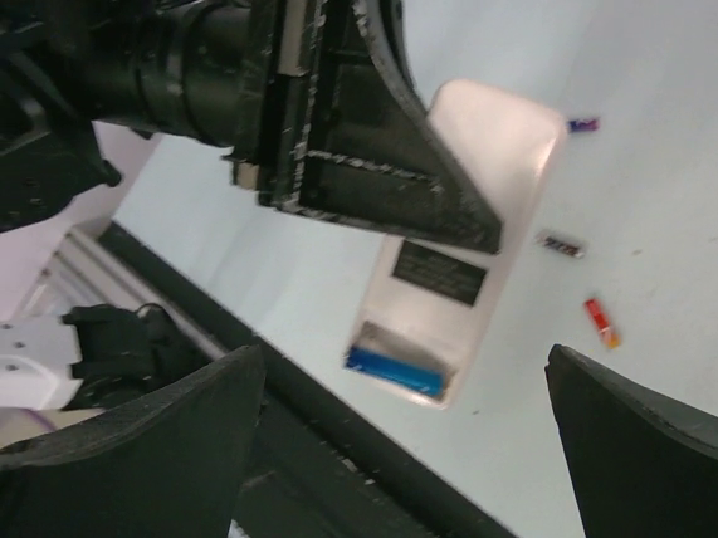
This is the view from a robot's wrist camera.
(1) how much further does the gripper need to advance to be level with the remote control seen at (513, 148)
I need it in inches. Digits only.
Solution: 3.2
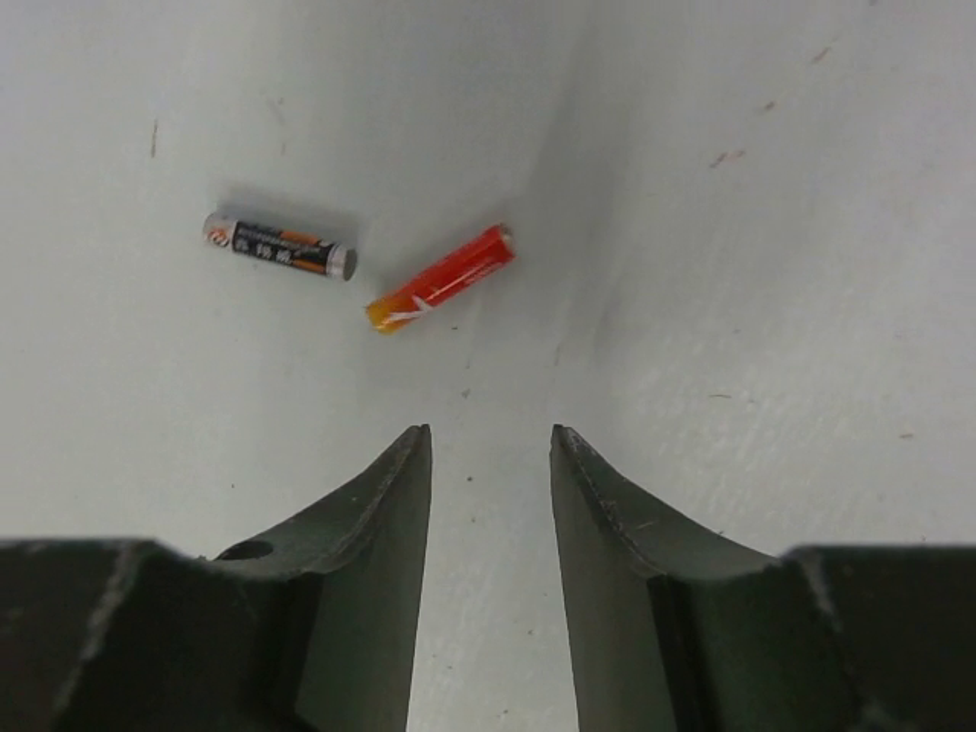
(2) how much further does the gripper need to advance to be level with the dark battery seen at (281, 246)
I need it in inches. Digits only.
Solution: 1.8
